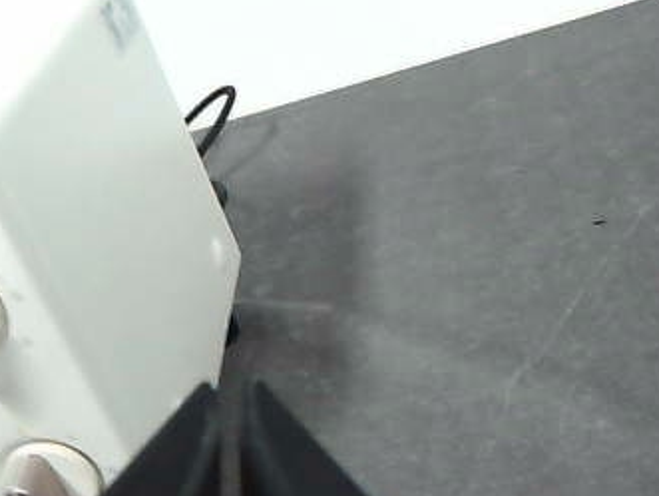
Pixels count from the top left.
Query: Is pixel (126, 265) less than 70 cm away from where the picture was taken? (Y/N)
Result: Y
Query: Guess how far pixel (504, 287) is from the lens. In cm, please.
Result: 45.8 cm
Query: Camera-wise, pixel (309, 200) or pixel (556, 401), which is closer?
Result: Pixel (556, 401)
Query: What is the Euclidean distance between pixel (74, 220) and pixel (504, 287)? In cm, please.
Result: 23.5 cm
Query: Which sits closer to the camera, pixel (618, 299) or pixel (624, 44), in this frame?
Result: Pixel (618, 299)
Query: Could you estimate how far pixel (74, 220) is from the camera? In cm, please.
Result: 30.1 cm
